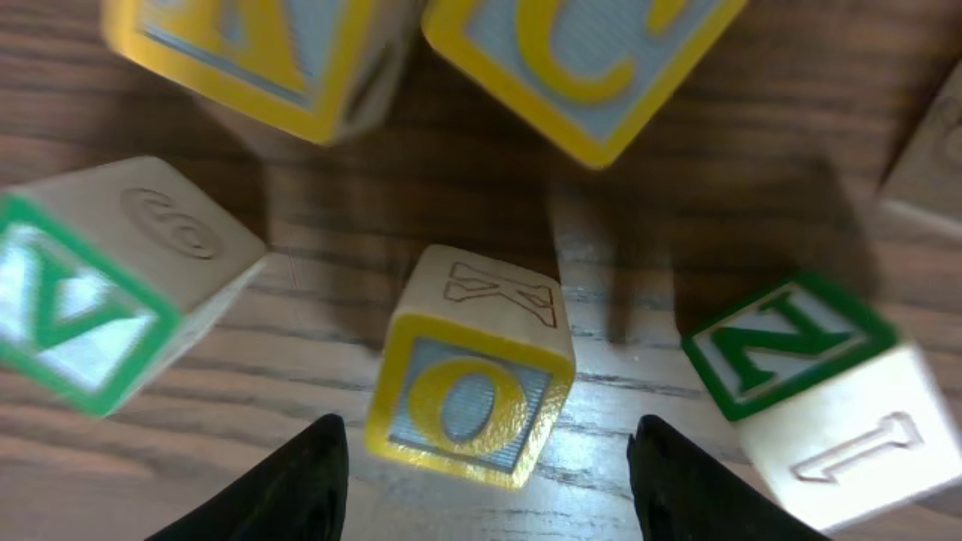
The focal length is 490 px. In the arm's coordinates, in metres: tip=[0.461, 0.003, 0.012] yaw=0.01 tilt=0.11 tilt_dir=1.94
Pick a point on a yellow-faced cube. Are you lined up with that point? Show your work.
Yellow-faced cube: pixel (582, 60)
Spot straight below the gripper: (480, 443)
Gap right in the image: about 0.012 m
Gap up in the image: about 0.069 m
Image right, in the arm's axes = (cos(yaw), sin(yaw)) = (cos(0.01), sin(0.01)) = (1.000, 0.010)
Image up, in the arm's axes = (-sin(yaw), cos(yaw)) = (-0.010, 1.000)
Move = gap right * image right + gap up * image up = 0.012 * (1.000, 0.010) + 0.069 * (-0.010, 1.000) = (0.011, 0.069) m
Goal = tip + move = (0.461, 0.003) + (0.011, 0.069) = (0.472, 0.072) m
Distance to move = sqrt(0.011^2 + 0.069^2) = 0.070 m
Lined up (within 0.02 m)? 0.070 >= 0.02, so no
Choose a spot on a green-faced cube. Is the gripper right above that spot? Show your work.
Green-faced cube: pixel (816, 376)
Spot straight below the gripper: (480, 443)
Gap right in the image: about 0.053 m
Gap up in the image: about 0.023 m
Image right, in the arm's axes = (cos(yaw), sin(yaw)) = (cos(0.01), sin(0.01)) = (1.000, 0.010)
Image up, in the arm's axes = (-sin(yaw), cos(yaw)) = (-0.010, 1.000)
Move = gap right * image right + gap up * image up = 0.053 * (1.000, 0.010) + 0.023 * (-0.010, 1.000) = (0.053, 0.024) m
Goal = tip + move = (0.461, 0.003) + (0.053, 0.024) = (0.514, 0.027) m
Distance to move = sqrt(0.053^2 + 0.024^2) = 0.058 m
Lined up (within 0.02 m)? 0.058 >= 0.02, so no
